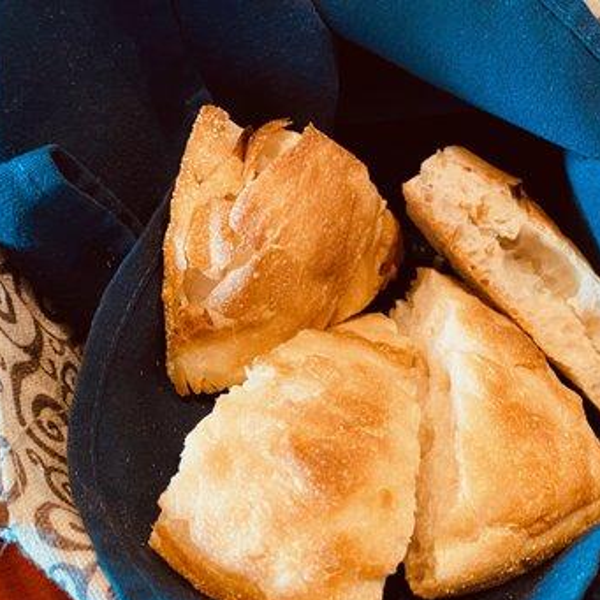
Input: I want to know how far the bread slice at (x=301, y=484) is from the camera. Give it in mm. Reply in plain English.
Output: The bread slice at (x=301, y=484) has a depth from the camera of 428 mm.
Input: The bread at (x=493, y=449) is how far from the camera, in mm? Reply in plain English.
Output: The bread at (x=493, y=449) lies at roughly 447 mm from the camera.
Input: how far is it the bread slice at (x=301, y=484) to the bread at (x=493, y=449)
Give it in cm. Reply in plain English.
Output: The distance separating the bread slice at (x=301, y=484) and the bread at (x=493, y=449) is roughly 6.2 cm.
